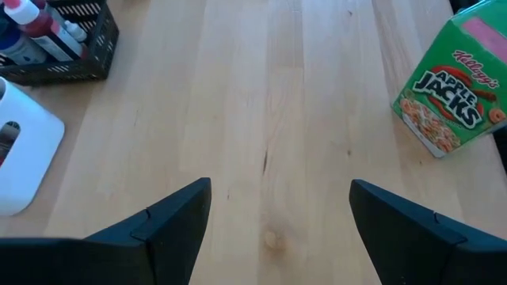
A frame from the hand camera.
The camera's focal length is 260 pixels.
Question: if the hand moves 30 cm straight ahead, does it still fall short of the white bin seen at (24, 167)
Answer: Nope.

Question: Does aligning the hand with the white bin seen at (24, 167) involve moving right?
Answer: Nope.

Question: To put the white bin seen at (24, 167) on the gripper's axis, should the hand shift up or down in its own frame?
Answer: Down.

